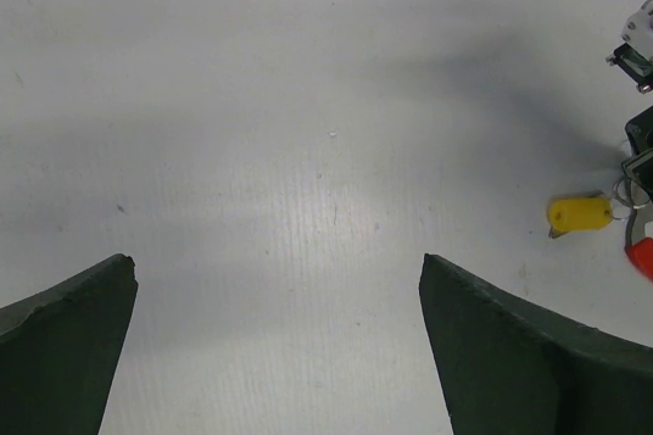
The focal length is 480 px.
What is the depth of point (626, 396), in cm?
6.0
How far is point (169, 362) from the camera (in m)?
0.281
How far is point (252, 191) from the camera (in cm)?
29.0
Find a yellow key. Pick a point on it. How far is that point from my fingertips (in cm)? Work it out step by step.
Where the fingertips would meet: at (278, 262), depth ≈ 14.9 cm
Yellow key: at (571, 215), depth ≈ 32.5 cm
Ahead = object depth - fingertip depth = 32.5 - 14.9 = 17.6 cm
Right of the fingertips ≈ 20.1 cm
Down from the fingertips ≈ -1.1 cm
Straight-line distance = √(ahead² + right² + down²) = √(17.6² + 20.1² + (-1.1)²) = 26.7 cm
